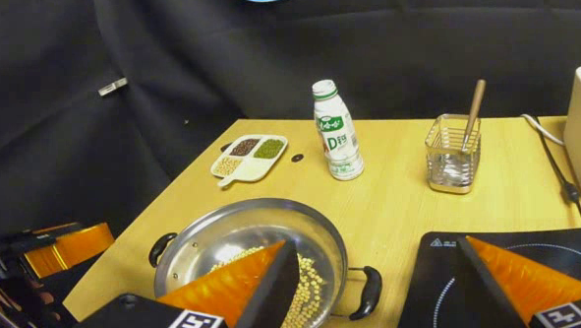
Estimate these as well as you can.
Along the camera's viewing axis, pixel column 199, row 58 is 839 mm out.
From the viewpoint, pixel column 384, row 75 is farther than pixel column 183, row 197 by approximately 108 mm.
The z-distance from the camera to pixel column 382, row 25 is 669 mm.
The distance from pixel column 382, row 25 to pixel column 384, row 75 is 153 mm.
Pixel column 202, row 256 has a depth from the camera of 463 mm.
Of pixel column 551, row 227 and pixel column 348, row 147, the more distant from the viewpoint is pixel column 348, row 147.
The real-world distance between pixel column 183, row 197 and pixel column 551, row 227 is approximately 674 mm.
